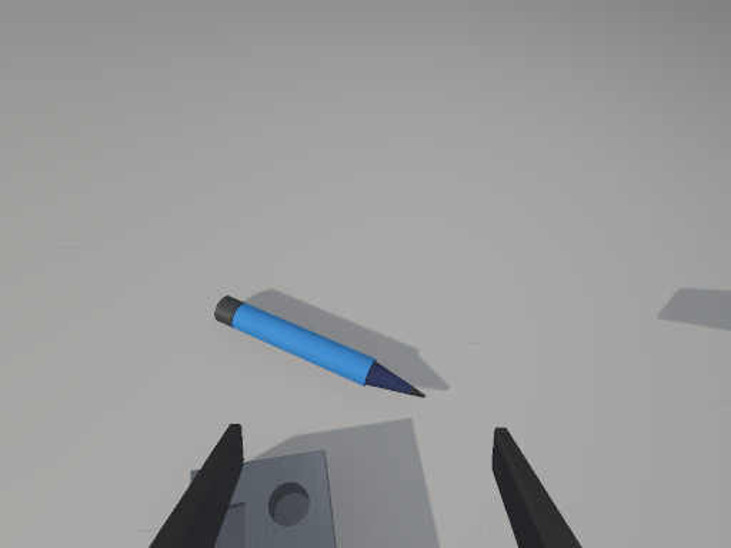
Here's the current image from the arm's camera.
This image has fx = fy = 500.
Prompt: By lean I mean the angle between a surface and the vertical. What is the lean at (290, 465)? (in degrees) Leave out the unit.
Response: 90

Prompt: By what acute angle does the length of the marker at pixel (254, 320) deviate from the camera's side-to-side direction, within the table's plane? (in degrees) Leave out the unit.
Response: 25

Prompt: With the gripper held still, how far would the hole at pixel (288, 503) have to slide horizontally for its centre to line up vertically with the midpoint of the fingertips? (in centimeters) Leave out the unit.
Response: 4

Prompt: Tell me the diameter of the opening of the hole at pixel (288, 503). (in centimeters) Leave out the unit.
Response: 2

